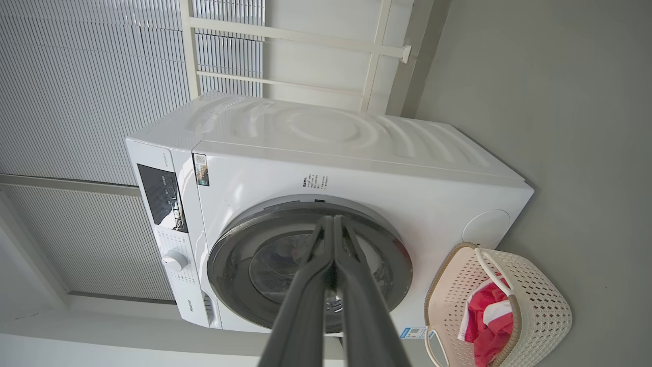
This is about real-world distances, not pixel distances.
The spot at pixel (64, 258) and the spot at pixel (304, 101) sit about two hundred five centimetres from each other.
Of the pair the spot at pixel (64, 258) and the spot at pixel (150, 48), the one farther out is the spot at pixel (64, 258).
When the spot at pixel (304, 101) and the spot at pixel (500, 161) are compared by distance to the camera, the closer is the spot at pixel (500, 161).
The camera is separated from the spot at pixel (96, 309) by one hundred ninety centimetres.
